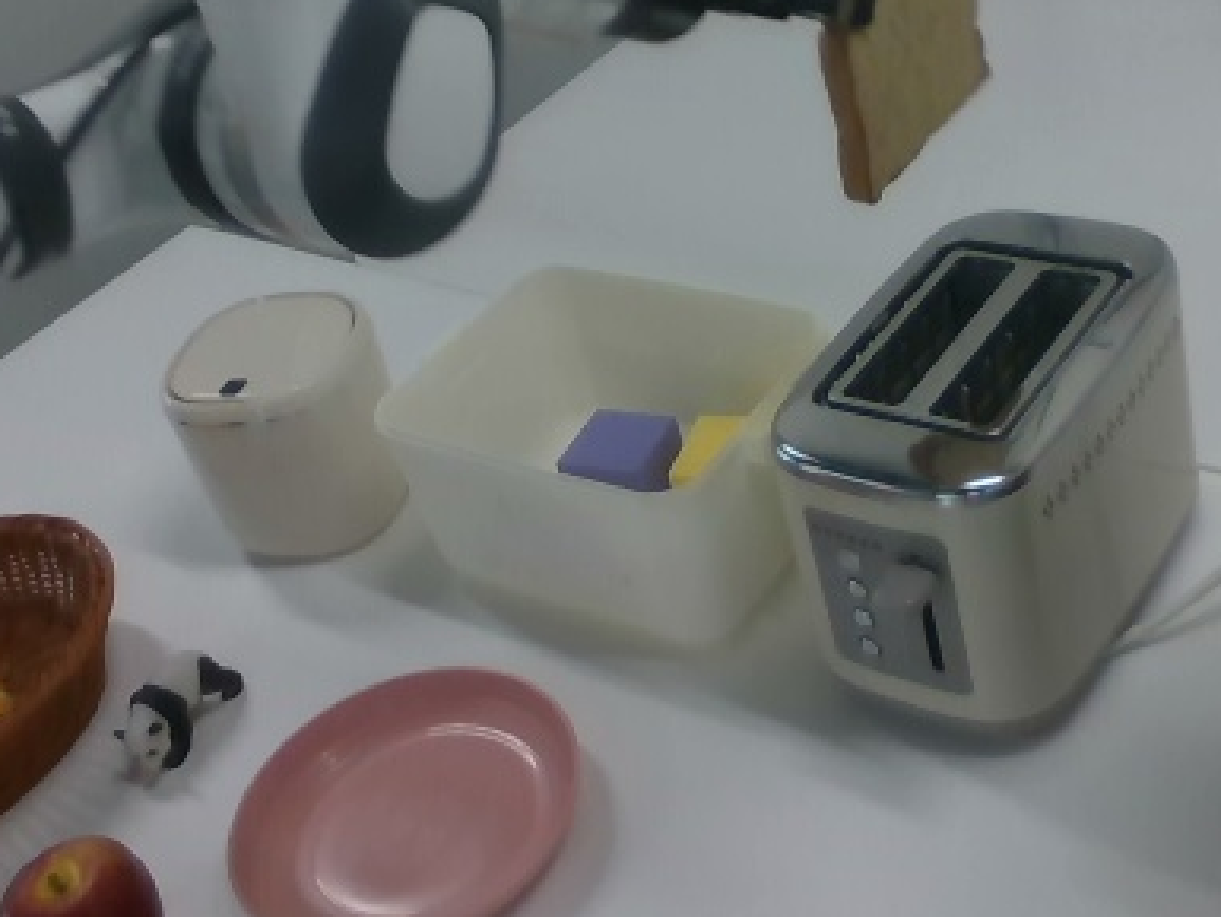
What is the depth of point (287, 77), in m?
0.679
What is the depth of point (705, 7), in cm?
81.5
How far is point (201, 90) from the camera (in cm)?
72.3
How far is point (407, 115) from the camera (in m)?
0.684
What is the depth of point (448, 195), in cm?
70.7
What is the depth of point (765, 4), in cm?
85.8
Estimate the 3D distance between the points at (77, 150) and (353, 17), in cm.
13.4
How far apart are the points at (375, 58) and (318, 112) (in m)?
0.028
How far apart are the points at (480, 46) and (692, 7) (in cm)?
13.8
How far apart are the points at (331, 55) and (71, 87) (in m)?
0.128
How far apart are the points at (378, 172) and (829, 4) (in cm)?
23.6
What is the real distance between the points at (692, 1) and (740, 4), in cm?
4.5
